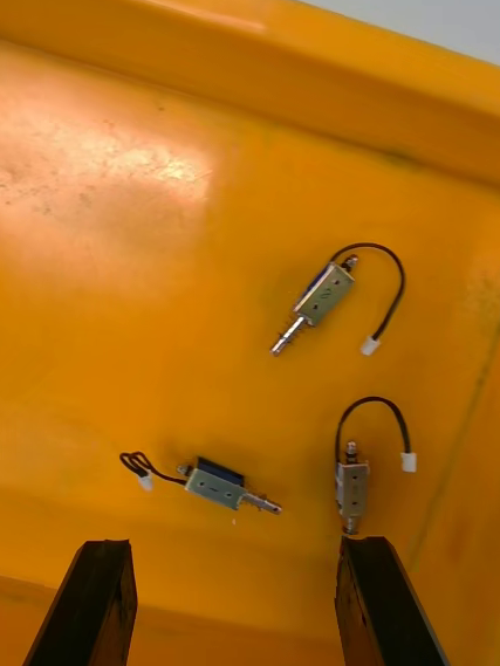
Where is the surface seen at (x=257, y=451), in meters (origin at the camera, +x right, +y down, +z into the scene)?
(0.004, 0.063, 0.243)

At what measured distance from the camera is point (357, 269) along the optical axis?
230mm

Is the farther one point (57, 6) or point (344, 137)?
point (344, 137)

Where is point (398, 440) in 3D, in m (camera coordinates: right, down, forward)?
(0.079, 0.058, 0.247)

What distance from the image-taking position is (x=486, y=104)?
0.15 metres

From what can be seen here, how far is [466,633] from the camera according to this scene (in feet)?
0.69

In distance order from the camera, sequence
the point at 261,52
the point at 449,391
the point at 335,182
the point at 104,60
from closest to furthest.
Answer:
the point at 261,52 < the point at 104,60 < the point at 335,182 < the point at 449,391

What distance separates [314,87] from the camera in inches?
6.70

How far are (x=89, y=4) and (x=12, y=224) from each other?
0.11m

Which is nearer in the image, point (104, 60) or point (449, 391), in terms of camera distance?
point (104, 60)

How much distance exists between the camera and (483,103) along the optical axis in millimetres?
153

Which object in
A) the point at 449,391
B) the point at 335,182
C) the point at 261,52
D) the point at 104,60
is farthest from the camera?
the point at 449,391

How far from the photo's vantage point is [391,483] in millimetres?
251

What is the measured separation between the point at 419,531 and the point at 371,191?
0.19m

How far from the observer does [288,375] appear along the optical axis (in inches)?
9.34

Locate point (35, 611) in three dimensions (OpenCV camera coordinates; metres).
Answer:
(-0.114, 0.148, 0.238)

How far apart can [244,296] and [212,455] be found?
86mm

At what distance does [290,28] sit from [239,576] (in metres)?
0.26

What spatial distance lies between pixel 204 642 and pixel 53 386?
0.532ft

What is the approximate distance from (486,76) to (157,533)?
0.25m

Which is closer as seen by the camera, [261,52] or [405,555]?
[261,52]

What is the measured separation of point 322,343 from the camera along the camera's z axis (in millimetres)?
236

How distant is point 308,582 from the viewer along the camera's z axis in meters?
0.26
